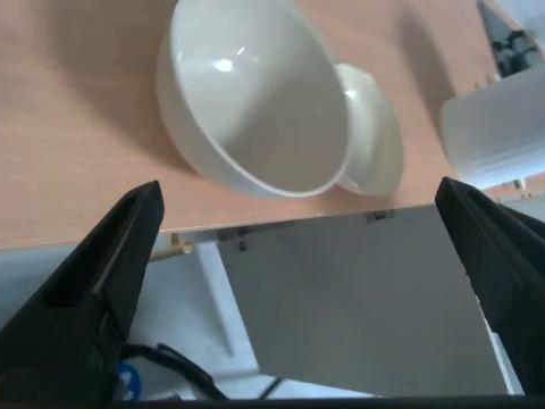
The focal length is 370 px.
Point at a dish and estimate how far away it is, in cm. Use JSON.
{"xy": [374, 130], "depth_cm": 41.3}
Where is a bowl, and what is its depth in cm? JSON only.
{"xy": [252, 108], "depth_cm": 27.6}
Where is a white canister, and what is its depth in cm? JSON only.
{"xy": [531, 119], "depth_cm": 48.1}
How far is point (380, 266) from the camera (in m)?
0.663
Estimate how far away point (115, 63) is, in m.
0.216
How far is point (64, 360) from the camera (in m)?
0.066
